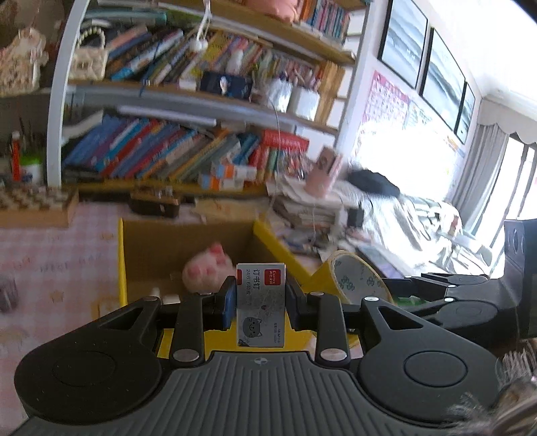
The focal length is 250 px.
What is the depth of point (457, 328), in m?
0.093
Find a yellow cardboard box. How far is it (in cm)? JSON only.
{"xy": [121, 262], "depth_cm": 24.8}
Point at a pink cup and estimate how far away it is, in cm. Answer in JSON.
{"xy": [323, 174], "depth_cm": 76.2}
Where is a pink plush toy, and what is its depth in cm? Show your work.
Location: (205, 270)
Edge pixels: (184, 287), (229, 258)
Size in the image = sqrt((229 - 184)^2 + (287 - 258)^2) = 54 px
True size: about 8.5 cm
Distance from the camera = focal length * true size / size in the image = 250 * 8.5 / 54 = 39.4 cm
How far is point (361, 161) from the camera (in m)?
1.432
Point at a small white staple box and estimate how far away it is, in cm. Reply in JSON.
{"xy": [261, 304], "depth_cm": 12.9}
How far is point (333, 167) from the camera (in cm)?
74.3
